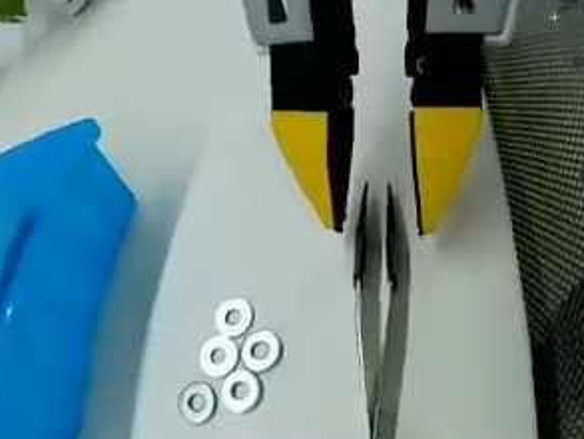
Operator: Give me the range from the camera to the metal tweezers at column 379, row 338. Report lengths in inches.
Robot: 5.4 inches.
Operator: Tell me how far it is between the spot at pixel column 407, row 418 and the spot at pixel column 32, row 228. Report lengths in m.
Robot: 0.242 metres.
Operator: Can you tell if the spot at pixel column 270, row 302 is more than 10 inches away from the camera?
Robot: No.
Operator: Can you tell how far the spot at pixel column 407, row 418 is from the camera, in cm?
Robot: 11.9 centimetres.
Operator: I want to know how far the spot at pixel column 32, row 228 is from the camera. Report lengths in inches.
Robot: 9.2 inches.
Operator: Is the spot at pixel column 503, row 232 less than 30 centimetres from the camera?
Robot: Yes.
